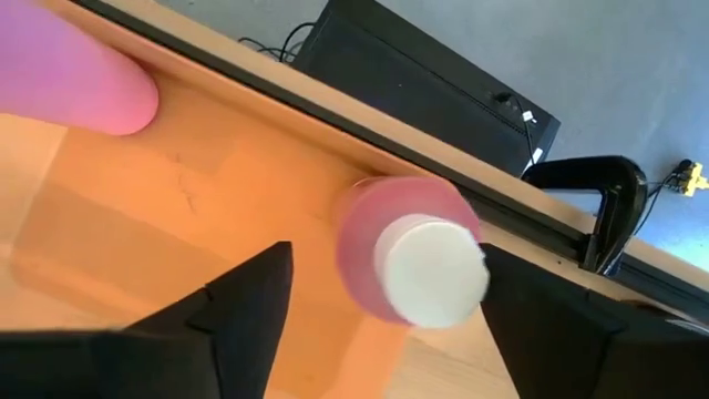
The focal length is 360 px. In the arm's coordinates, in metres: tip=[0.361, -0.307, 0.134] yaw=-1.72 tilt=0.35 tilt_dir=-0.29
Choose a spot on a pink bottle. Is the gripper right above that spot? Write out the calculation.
Pink bottle: at (404, 261)
Where the gripper would land: (387, 258)
Gap right in the image ≈ 0.002 m
Gap up in the image ≈ 0.002 m
Image right, in the arm's axes = (cos(yaw), sin(yaw)) = (cos(-1.72), sin(-1.72)) = (-0.149, -0.989)
Image up, in the arm's axes = (-sin(yaw), cos(yaw)) = (0.989, -0.149)
Move = gap right × image right + gap up × image up = 0.002 × (-0.149, -0.989) + 0.002 × (0.989, -0.149) = (0.002, -0.002) m
Goal = tip + move = (0.361, -0.307) + (0.002, -0.002) = (0.363, -0.309) m
Length of the move = √(0.002² + (-0.002)²) = 0.003 m
Lined up (within 0.02 m)? 0.003 < 0.02, so yes
